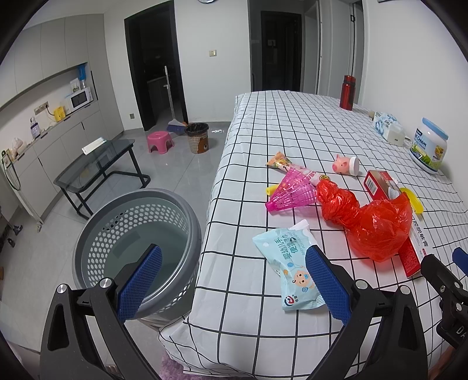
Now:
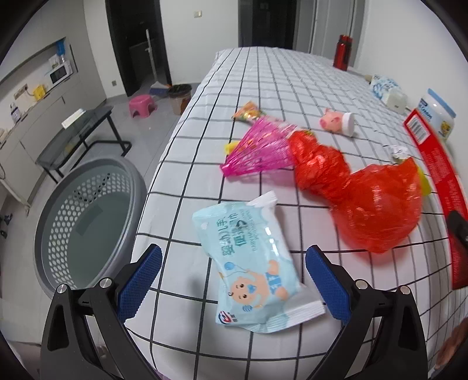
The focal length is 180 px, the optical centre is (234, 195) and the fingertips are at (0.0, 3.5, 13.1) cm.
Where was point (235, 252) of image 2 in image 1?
[292, 256]
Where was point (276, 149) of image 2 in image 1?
[306, 191]
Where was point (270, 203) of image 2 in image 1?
[306, 227]
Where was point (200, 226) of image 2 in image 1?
[262, 244]
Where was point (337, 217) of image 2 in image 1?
[350, 237]
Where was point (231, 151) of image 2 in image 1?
[272, 193]
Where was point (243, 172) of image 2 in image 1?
[282, 208]
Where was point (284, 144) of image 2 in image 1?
[311, 188]
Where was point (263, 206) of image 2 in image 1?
[302, 229]
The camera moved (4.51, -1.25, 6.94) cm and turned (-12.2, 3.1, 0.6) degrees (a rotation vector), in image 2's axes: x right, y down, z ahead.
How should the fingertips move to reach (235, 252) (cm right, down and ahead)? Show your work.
Same point in image 1: (292, 256)
Lens distortion: too large to triangulate
Depth ~ 11.3 cm
Right of the camera = (x - centre x) * depth / focal length = (235 - 234) * 11.3 / 180 = 0.1 cm
Down from the camera = (y - centre y) * depth / focal length = (252 - 195) * 11.3 / 180 = 3.6 cm
Offset = (right, down, depth) - fingertips = (0.1, 3.6, 11.3) - (0.0, 3.5, 13.1) = (0.1, 0.1, -1.8) cm
Is that point where the fingertips would close? yes
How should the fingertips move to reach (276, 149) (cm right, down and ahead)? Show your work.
Same point in image 1: (306, 191)
Lens distortion: too large to triangulate
Depth ~ 16.6 cm
Right of the camera ~ 4.0 cm
Down from the camera ~ -4.5 cm
Offset = (right, down, depth) - fingertips = (4.0, -4.5, 16.6) - (0.0, 3.5, 13.1) = (4.0, -8.0, 3.5) cm
Is that point where the fingertips would close? no
